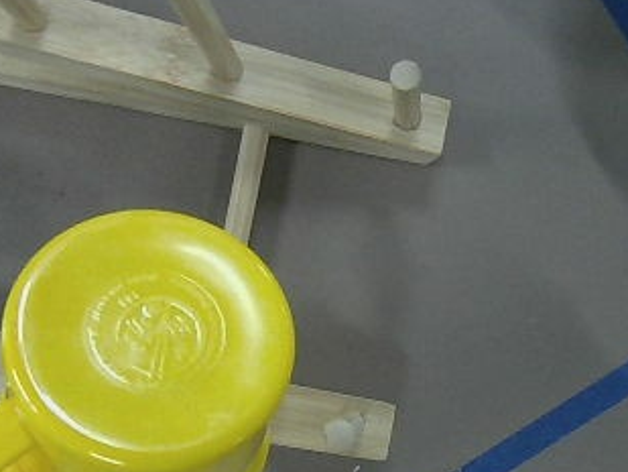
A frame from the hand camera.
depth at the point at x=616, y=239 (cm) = 31.7
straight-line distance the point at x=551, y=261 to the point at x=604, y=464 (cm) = 7.2
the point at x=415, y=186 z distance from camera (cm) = 32.6
